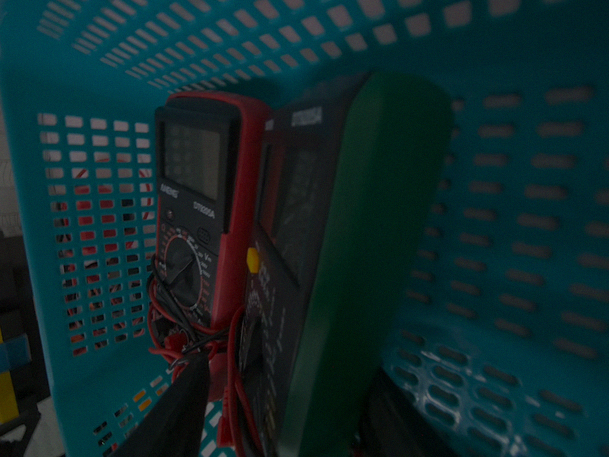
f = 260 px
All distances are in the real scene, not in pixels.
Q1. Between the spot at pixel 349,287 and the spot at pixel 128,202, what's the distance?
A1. 7.6 inches

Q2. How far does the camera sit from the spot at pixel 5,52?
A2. 4.7 inches

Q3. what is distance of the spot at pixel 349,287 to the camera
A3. 2.6 inches

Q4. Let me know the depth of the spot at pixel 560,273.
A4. 3.7 inches

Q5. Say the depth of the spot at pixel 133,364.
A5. 7.8 inches

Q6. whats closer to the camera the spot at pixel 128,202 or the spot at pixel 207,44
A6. the spot at pixel 207,44

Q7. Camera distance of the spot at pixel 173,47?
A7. 4.7 inches

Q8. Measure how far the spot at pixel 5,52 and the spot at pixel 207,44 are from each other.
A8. 4.7 inches

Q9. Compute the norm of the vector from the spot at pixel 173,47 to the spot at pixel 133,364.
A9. 8.6 inches

